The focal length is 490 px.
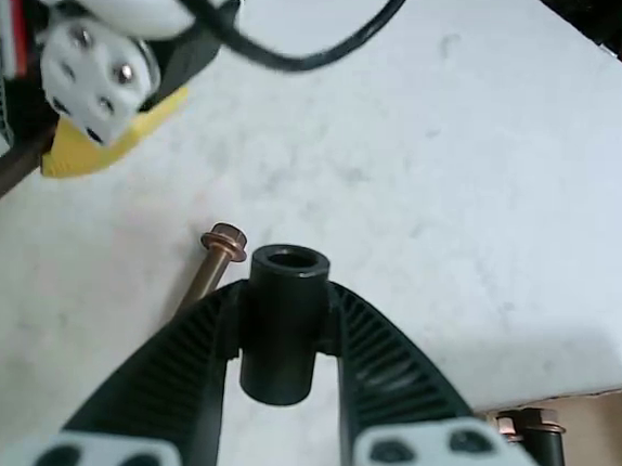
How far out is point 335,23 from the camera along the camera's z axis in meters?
0.31

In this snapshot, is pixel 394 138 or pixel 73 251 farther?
pixel 394 138

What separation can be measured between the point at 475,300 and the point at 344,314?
0.16 meters

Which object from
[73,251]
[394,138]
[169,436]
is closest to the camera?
[169,436]

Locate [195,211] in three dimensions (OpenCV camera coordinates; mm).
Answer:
(-54, -10, 226)

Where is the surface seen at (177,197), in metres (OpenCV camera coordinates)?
(-0.062, -0.016, 0.227)

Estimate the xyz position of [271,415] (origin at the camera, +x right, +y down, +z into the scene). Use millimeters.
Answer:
(-16, 74, 199)

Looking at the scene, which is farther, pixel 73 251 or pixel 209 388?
pixel 73 251

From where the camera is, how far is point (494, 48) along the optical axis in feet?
1.17

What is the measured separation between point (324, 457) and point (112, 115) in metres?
0.15

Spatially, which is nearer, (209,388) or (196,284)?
(209,388)

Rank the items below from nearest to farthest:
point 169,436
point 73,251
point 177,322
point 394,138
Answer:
point 169,436 → point 177,322 → point 73,251 → point 394,138

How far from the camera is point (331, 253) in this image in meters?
0.24

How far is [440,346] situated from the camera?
0.24 metres

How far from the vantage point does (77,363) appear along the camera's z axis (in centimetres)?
18.6

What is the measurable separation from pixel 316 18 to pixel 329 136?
0.302 feet

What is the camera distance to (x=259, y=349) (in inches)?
4.93

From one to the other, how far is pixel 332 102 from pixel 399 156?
5.0 centimetres

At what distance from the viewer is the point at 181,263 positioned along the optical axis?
0.21 metres

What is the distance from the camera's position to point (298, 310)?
12.1 cm

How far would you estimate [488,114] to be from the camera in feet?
1.05

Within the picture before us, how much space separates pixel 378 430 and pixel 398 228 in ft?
0.60

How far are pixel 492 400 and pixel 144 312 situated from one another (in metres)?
0.17
